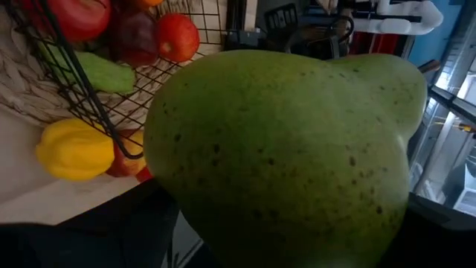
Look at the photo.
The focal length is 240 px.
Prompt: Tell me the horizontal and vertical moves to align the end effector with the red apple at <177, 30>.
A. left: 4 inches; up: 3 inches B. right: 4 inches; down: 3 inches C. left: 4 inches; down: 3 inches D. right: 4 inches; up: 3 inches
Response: A

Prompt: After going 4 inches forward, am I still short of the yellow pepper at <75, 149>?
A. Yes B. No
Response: A

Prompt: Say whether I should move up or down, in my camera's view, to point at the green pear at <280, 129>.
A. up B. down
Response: A

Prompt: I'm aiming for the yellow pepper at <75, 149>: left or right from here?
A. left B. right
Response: A

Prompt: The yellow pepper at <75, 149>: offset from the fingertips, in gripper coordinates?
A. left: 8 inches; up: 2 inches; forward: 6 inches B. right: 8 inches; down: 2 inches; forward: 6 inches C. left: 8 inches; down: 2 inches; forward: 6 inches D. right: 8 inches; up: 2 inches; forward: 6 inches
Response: C

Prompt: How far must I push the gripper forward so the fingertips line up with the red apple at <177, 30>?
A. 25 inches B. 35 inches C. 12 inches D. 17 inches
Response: C

